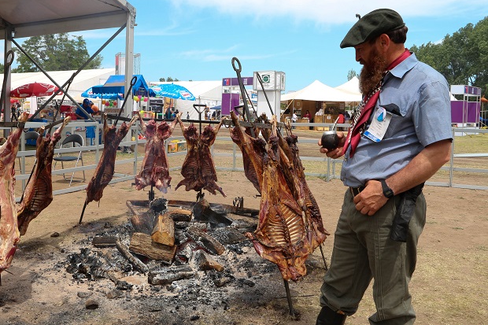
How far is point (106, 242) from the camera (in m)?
5.453
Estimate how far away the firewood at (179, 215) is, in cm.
617.2
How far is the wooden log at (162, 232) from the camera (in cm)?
498.4
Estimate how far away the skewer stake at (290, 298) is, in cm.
387.5
